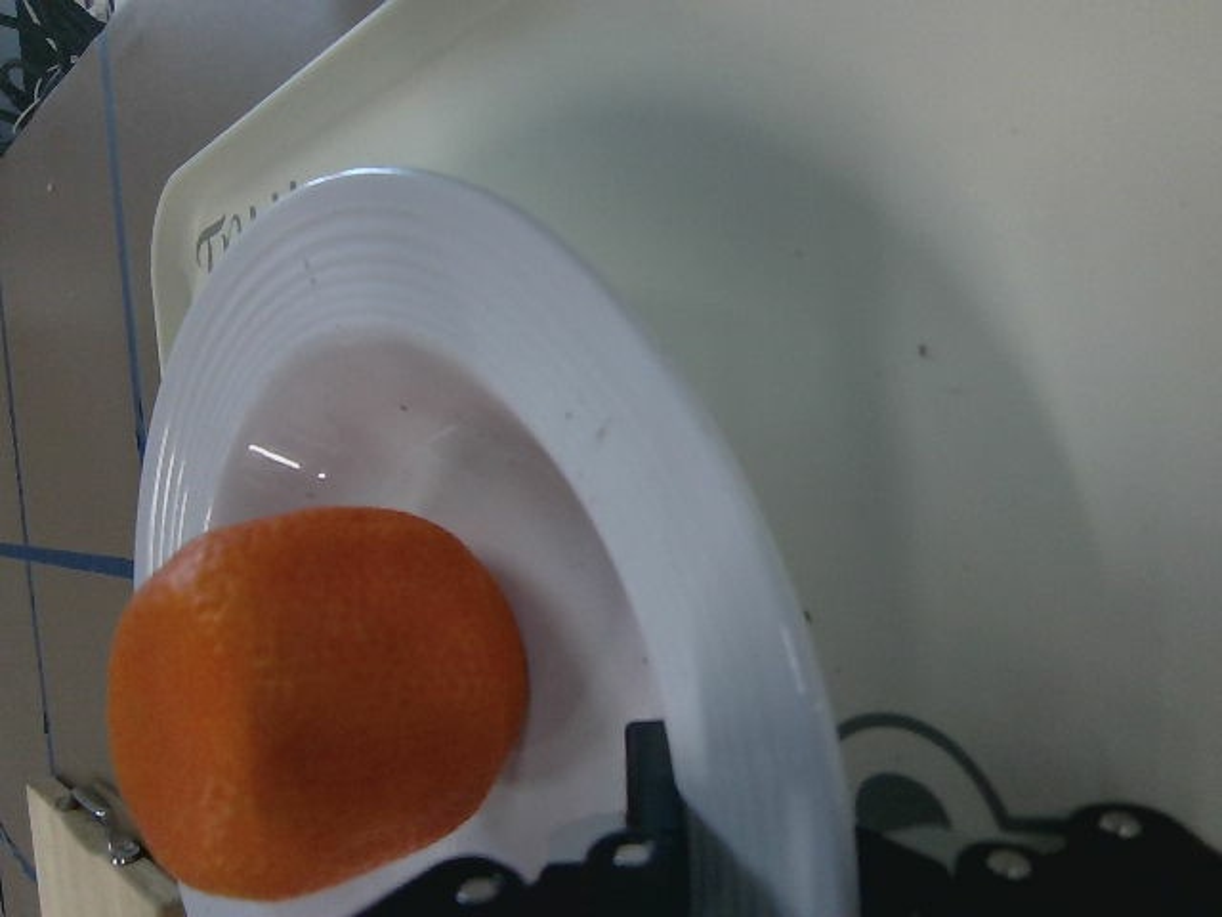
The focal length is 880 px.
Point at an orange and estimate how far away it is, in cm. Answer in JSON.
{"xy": [316, 715], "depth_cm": 15.6}
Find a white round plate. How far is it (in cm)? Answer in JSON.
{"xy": [396, 344], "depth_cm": 16.4}
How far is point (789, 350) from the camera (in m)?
0.154
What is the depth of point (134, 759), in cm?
16.9
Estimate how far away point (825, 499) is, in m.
0.151
